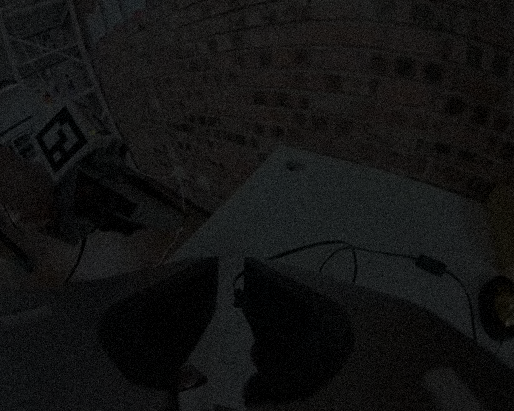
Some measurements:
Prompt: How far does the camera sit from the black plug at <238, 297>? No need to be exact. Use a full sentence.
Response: From the lens, the black plug at <238, 297> is about 32 centimeters away.

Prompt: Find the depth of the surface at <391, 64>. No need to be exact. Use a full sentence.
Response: Seen from the camera, the surface at <391, 64> lies at a depth of 30 centimeters.

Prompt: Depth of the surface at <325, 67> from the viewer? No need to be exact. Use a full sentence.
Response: The estimated depth of the surface at <325, 67> from the camera is 38 centimeters.

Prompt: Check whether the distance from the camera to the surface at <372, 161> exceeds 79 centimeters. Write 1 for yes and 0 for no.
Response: 0

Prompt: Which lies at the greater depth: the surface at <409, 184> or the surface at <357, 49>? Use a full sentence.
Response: Comparing how far the surface at <409, 184> and the surface at <357, 49> are from the camera, the farther is the surface at <409, 184>.

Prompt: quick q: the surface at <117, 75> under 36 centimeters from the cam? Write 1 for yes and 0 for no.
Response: 0

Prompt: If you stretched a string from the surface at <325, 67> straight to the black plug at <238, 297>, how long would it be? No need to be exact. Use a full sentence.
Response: The estimated distance from the black plug at <238, 297> to the surface at <325, 67> is 54 centimeters.

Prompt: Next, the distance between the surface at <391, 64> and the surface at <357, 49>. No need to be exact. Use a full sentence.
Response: Taking depth into account, the surface at <391, 64> and the surface at <357, 49> are 9 centimeters apart.

